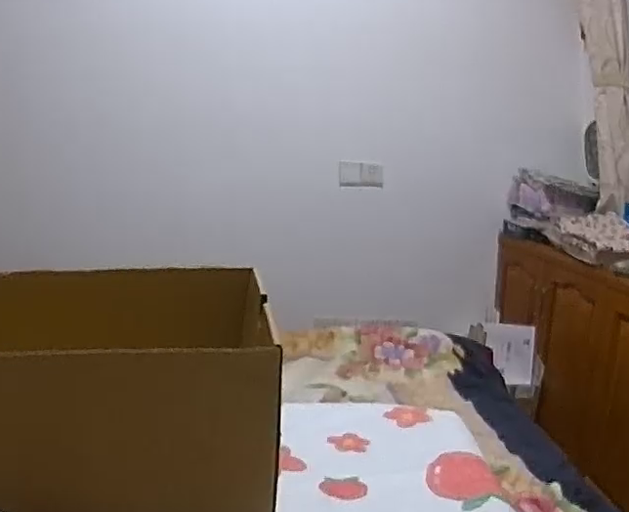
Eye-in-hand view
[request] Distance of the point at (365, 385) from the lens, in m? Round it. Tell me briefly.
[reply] Depth: 1.3 meters.
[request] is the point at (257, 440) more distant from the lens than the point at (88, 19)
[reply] No.
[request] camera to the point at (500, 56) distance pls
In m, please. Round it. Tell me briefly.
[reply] 2.3 meters or so.
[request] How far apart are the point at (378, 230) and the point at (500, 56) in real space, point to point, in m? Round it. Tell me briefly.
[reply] roughly 0.9 meters
